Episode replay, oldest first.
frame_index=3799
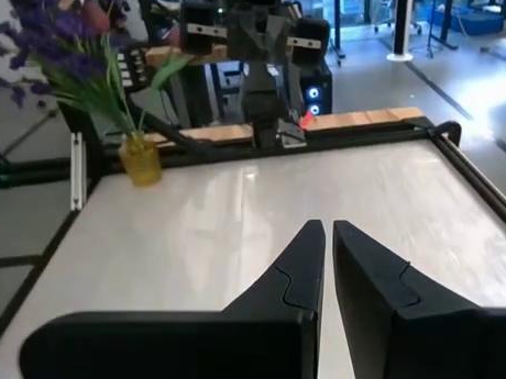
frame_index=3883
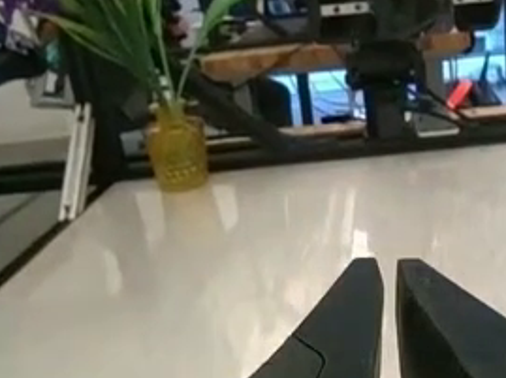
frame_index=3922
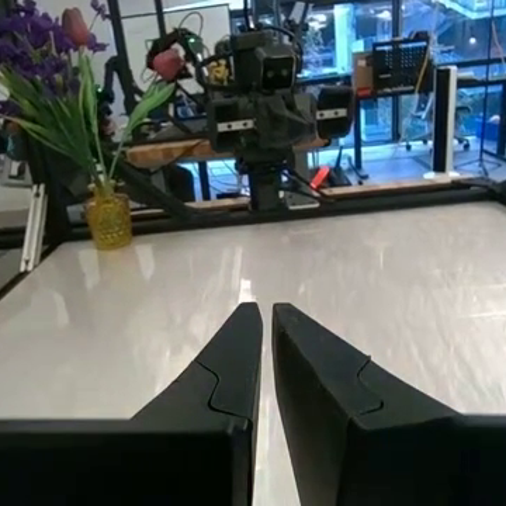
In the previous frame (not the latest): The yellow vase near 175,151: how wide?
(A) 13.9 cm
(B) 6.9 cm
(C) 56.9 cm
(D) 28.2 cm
B
